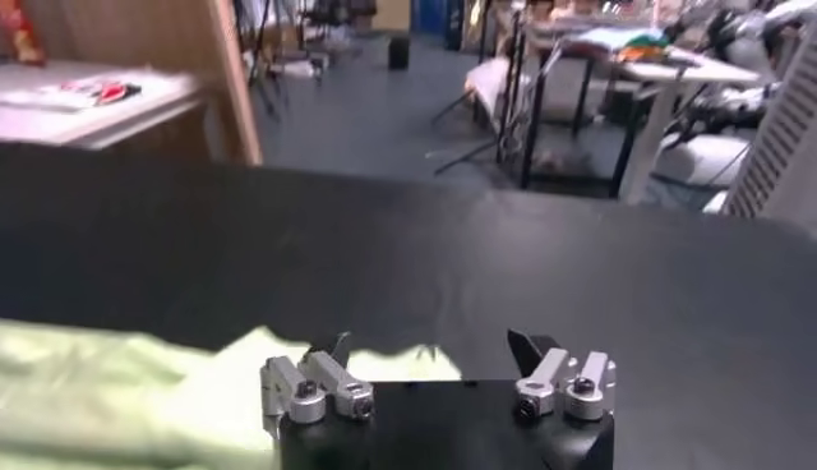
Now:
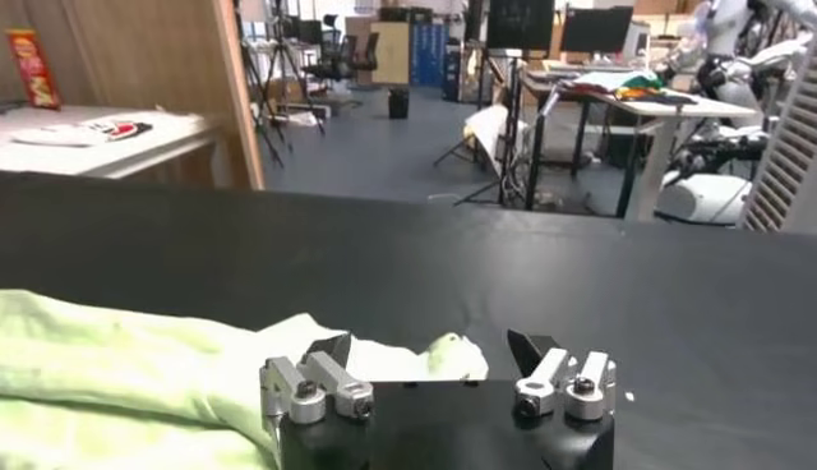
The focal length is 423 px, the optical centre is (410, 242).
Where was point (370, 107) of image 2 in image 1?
[370, 57]
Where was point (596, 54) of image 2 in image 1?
[606, 3]
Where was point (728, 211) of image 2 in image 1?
[726, 173]
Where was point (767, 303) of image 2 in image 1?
[724, 292]
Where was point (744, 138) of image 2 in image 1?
[744, 106]
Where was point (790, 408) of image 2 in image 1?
[721, 395]
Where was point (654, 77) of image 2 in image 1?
[659, 35]
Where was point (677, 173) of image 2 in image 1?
[676, 136]
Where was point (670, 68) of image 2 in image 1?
[681, 21]
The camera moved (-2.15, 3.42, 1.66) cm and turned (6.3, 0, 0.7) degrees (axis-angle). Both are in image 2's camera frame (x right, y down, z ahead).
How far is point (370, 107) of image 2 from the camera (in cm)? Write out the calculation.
In image 1: (370, 57)
Lens distortion: small
Without the rotation = (370, 57) rotated by (-6.3, 0, -0.7) degrees = (370, 111)
Shift in y = 111 − 107 = 4 px, too small to triangulate
Estimated depth ≈ 578.6 cm
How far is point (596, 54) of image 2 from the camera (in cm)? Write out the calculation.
In image 1: (606, 3)
Lens distortion: small
Without the rotation = (606, 3) rotated by (-6.3, 0, -0.7) degrees = (593, 59)
Shift in y = 59 − 54 = 5 px, too small to triangulate
Estimated depth ≈ 358.7 cm
